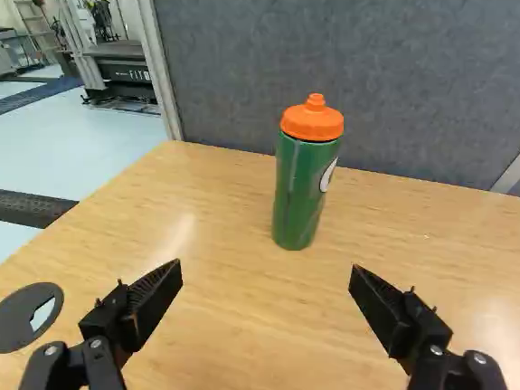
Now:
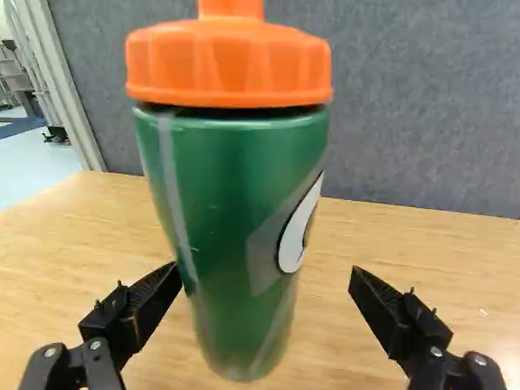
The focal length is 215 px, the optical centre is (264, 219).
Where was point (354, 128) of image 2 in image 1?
[367, 117]
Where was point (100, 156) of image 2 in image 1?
[181, 129]
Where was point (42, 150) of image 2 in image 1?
[82, 112]
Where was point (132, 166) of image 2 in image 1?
[203, 137]
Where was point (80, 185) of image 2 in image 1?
[171, 150]
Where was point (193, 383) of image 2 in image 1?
[269, 249]
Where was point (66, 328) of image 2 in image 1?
[202, 226]
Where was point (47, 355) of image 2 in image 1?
on the gripper
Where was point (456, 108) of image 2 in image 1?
[441, 107]
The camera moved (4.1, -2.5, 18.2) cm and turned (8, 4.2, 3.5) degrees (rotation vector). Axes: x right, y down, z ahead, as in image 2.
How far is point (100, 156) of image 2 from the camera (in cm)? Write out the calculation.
Same point in image 1: (181, 129)
Lens distortion: small
Corrected for the turn = (181, 129) rotated by (-8, -4.2, -3.5) degrees = (162, 166)
Disparity in x = 162 - 100 = 62 px
Pixels from centre = 162 - 264 = -102 px
Depth = (focal length × move right - pixels from centre × move ahead) / disparity = (215 × 4.1 - (-102) × 18.2) / 62 = (881.5 - (-1856.4)) / 62 = 2737.9 / 62 = 44.2 cm
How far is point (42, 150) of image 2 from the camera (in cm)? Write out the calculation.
Same point in image 1: (82, 112)
Lens distortion: too large to triangulate
Depth ≈ 239.0 cm
